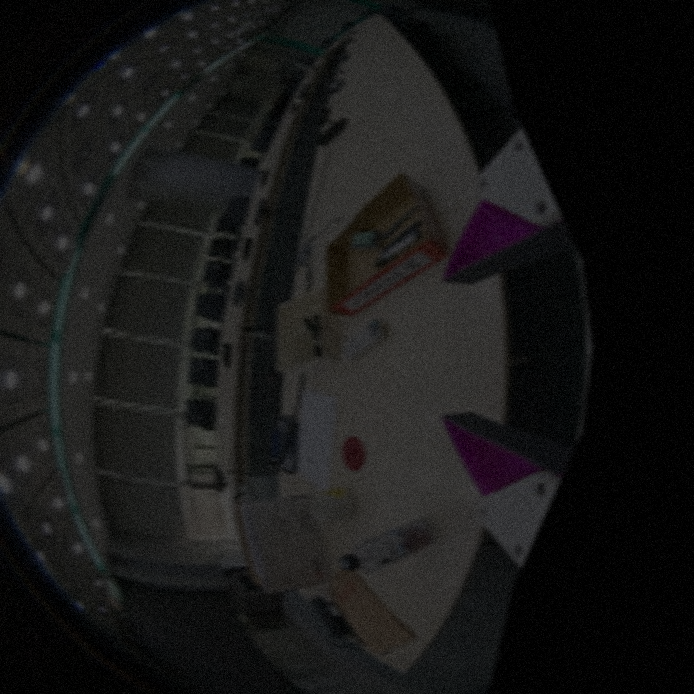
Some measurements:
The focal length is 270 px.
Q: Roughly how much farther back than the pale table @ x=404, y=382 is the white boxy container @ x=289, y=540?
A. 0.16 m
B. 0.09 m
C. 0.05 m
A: B
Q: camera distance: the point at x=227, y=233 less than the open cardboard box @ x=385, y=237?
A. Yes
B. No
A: B
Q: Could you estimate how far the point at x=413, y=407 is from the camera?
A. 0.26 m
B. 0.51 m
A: B
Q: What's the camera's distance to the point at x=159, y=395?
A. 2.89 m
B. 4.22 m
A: B
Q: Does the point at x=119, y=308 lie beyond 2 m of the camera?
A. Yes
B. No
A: A
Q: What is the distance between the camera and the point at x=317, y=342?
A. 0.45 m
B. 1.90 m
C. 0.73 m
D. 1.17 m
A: C
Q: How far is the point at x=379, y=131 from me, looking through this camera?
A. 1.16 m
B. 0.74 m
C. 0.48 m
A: B
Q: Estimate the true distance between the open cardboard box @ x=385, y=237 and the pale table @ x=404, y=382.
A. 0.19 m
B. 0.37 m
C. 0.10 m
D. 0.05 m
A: B
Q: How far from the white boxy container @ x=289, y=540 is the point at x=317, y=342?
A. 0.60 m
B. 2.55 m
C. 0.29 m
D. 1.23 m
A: A
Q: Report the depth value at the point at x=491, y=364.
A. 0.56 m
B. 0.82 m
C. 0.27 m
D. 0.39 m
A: D
